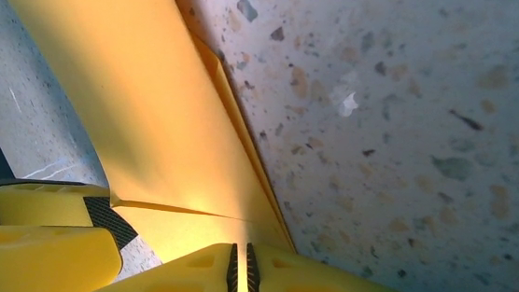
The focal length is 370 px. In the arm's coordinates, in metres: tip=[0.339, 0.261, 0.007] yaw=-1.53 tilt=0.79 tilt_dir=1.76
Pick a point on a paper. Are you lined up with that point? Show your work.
Paper: pixel (126, 83)
Going straight down, the gripper lands at: (255, 251)
Offset right in the image ≈ -0.052 m
Offset up in the image ≈ 0.031 m
Image right, in the arm's axes = (cos(yaw), sin(yaw)) = (cos(-1.53), sin(-1.53)) = (0.041, -0.999)
Image up, in the arm's axes = (-sin(yaw), cos(yaw)) = (0.999, 0.041)
Move = offset right * image right + offset up * image up = -0.052 * (0.041, -0.999) + 0.031 * (0.999, 0.041) = (0.029, 0.053) m
Goal = tip + move = (0.339, 0.261) + (0.029, 0.053) = (0.368, 0.314) m
Length of the move = sqrt(0.029^2 + 0.053^2) = 0.060 m
Lined up (within 0.02 m)? 0.060 >= 0.02, so no
